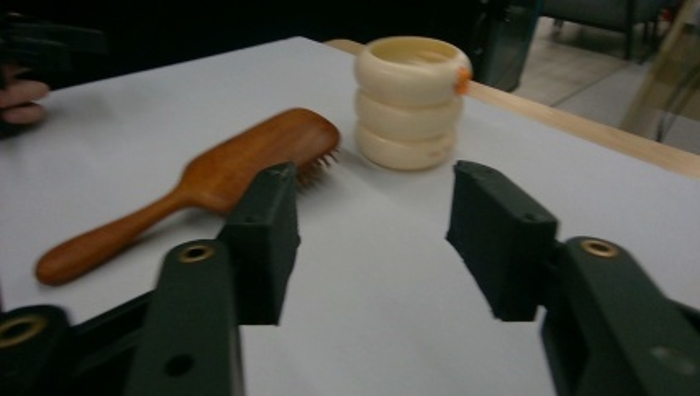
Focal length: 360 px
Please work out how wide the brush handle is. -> Approx. 0.8 inches
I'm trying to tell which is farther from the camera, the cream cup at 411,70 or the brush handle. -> The cream cup
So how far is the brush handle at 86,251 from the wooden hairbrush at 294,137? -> Approx. 6.6 inches
